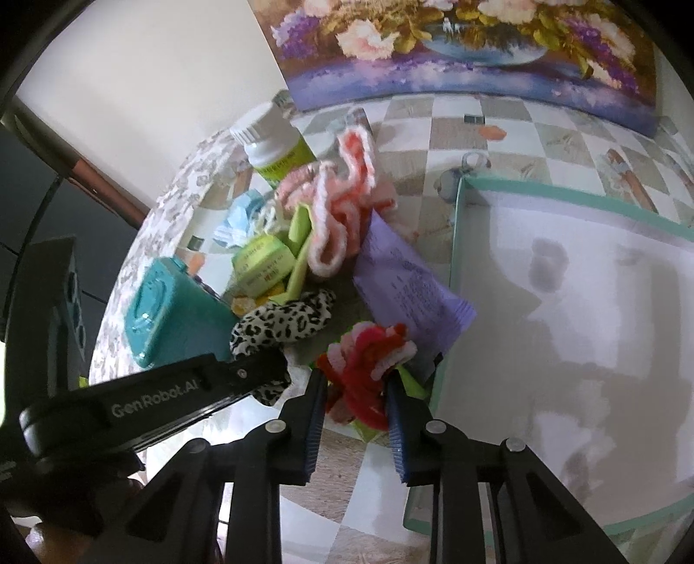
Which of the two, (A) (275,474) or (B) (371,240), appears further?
(B) (371,240)

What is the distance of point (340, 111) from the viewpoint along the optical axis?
0.320 meters

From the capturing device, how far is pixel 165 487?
4.7 cm

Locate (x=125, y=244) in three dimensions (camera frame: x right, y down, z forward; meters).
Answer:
(-1.182, -0.320, 0.993)

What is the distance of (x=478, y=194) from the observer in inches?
6.93

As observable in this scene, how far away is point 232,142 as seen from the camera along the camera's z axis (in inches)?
16.56

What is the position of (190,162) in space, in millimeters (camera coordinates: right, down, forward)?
(-387, -346, 487)

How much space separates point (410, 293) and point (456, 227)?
0.059 m

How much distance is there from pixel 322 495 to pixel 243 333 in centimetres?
12.5

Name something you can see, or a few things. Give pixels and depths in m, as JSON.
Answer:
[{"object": "box", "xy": [456, 243], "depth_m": 0.155}, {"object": "purple sheet", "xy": [412, 286], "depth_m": 0.140}]

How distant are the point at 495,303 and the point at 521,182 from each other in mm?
94

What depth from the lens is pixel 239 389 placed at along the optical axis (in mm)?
116

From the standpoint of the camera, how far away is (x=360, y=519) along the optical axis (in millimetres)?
138

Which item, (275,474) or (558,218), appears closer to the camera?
(275,474)

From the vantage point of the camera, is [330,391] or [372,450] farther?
[372,450]

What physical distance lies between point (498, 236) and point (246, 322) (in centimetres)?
18.5

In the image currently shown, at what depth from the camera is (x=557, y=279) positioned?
14.5cm

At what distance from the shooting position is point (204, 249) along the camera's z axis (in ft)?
0.984
